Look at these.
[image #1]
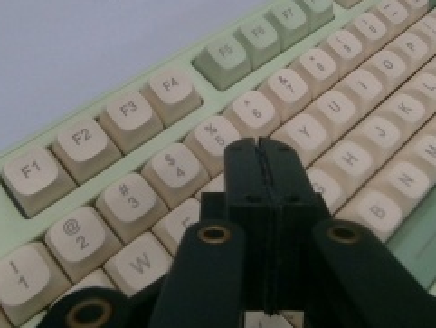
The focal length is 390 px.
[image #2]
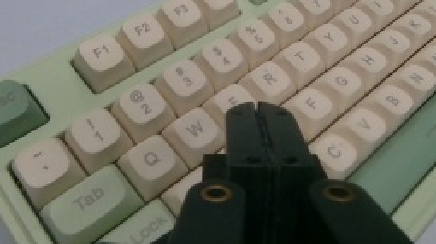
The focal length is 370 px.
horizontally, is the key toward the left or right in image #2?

Left.

